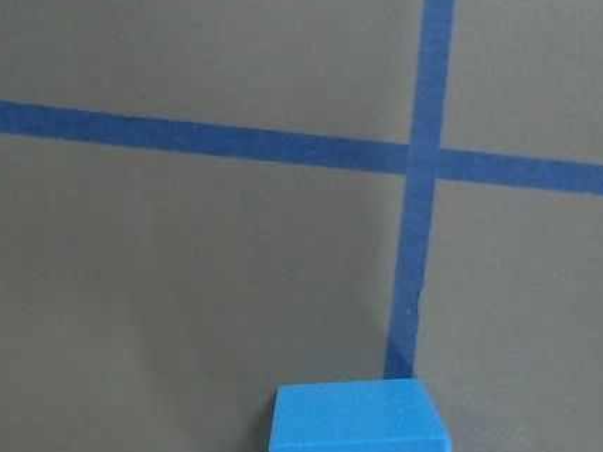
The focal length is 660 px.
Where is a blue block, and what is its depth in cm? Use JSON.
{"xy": [353, 444], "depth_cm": 17.0}
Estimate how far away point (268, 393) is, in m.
0.220
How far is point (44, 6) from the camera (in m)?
0.204
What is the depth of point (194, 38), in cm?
20.7
